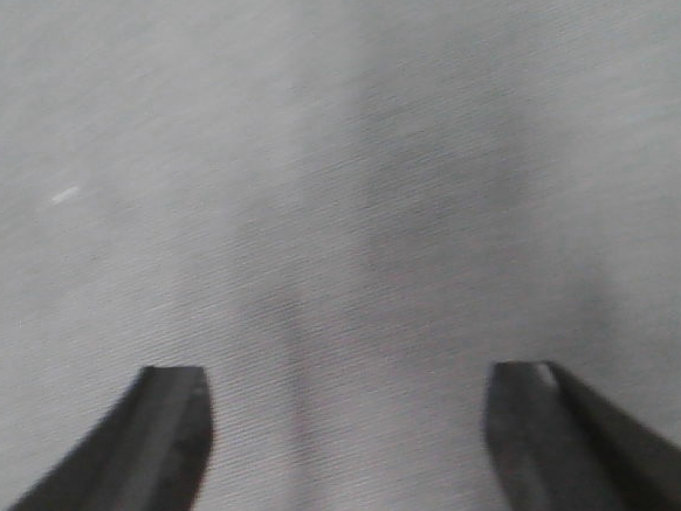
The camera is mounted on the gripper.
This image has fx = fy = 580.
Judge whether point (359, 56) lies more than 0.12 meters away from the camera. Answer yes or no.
yes
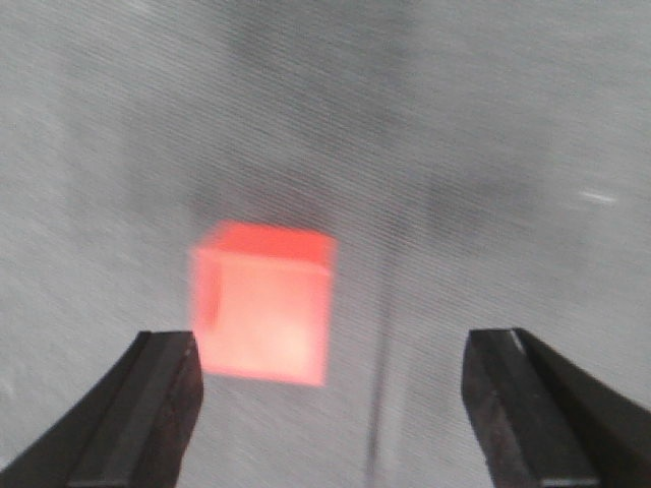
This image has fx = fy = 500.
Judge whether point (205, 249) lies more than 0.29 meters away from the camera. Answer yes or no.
no
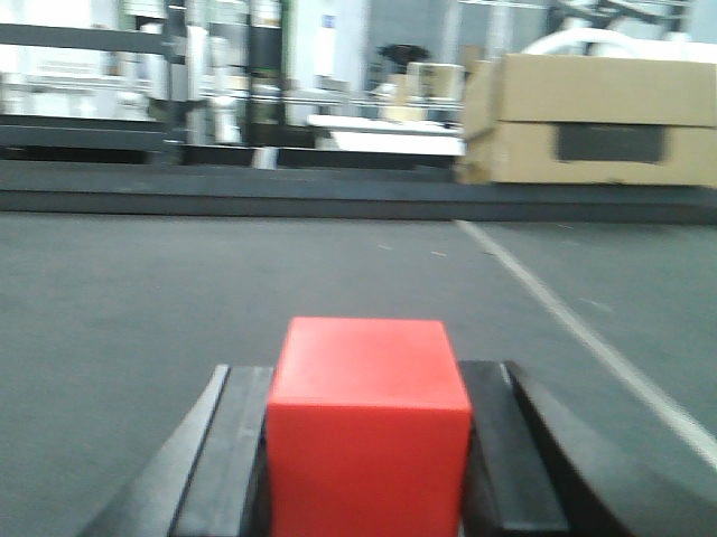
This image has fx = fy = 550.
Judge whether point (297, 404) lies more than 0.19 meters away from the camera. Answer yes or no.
no
